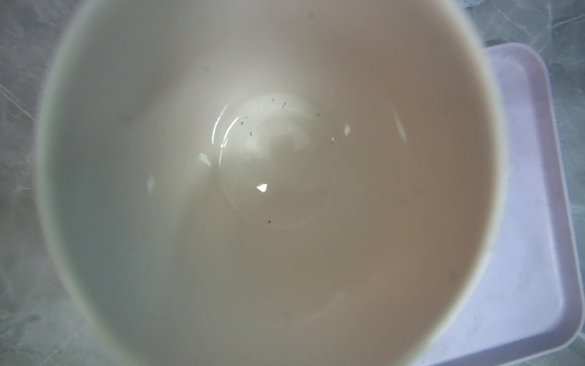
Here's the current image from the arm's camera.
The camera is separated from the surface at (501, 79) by 0.19 m.
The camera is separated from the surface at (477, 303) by 0.20 m.
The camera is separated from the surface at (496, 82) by 0.19 m.
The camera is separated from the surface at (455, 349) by 0.20 m.
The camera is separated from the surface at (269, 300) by 0.11 m.
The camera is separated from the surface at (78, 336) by 0.19 m.
